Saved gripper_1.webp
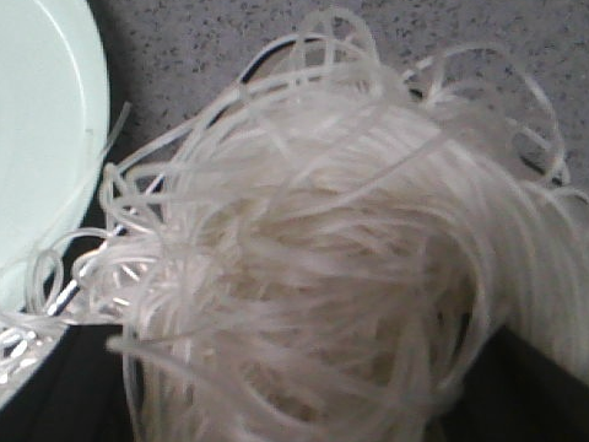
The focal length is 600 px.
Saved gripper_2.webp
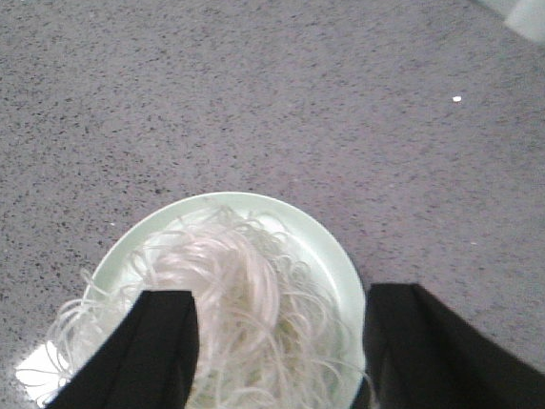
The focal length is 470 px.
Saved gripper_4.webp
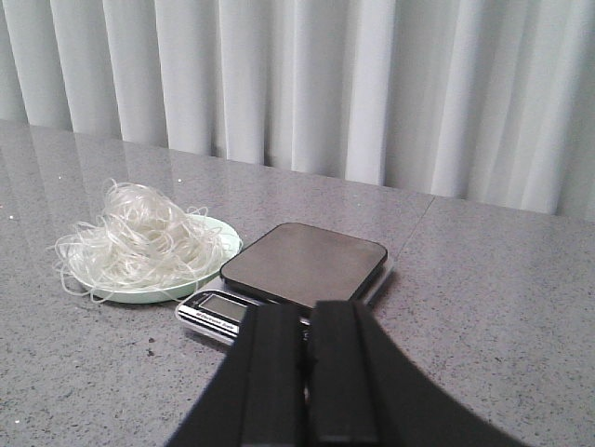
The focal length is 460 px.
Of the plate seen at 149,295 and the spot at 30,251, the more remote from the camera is the spot at 30,251.
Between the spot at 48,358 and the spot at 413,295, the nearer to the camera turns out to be the spot at 48,358.
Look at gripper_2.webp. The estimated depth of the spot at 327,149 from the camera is 14.7 inches.
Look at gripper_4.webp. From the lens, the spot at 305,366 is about 3.5 inches away.
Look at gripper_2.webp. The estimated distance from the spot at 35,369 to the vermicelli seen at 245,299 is 6.0 inches.
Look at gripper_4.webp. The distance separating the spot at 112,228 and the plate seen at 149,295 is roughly 3.6 inches.
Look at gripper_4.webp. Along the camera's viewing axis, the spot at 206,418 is 2.8 inches out.
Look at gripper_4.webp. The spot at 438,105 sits 28.4 inches from the camera.
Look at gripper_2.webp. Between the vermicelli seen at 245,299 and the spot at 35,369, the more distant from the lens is the spot at 35,369.
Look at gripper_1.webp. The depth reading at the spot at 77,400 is 3.3 inches.
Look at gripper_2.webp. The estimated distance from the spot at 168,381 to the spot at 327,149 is 12.1 inches.
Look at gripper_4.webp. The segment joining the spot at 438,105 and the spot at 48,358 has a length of 24.3 inches.
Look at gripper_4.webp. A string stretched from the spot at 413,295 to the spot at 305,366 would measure 16.5 inches.
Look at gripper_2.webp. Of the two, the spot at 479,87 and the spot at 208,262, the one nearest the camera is the spot at 208,262.
